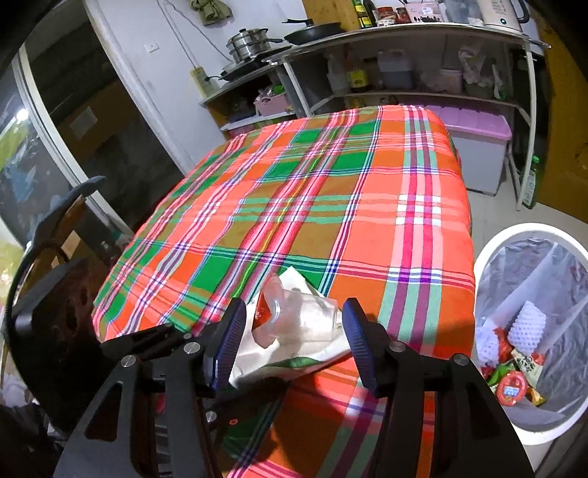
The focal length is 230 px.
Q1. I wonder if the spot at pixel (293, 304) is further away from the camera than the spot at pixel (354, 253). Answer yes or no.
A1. no

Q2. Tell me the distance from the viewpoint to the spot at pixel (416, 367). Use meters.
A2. 0.061 metres

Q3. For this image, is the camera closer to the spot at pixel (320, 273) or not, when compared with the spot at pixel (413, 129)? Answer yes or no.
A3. yes

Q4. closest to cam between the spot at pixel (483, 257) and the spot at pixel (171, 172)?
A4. the spot at pixel (483, 257)

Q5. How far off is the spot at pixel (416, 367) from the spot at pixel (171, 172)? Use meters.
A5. 2.181 metres

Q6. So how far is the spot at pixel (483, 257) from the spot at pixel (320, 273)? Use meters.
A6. 0.172 metres

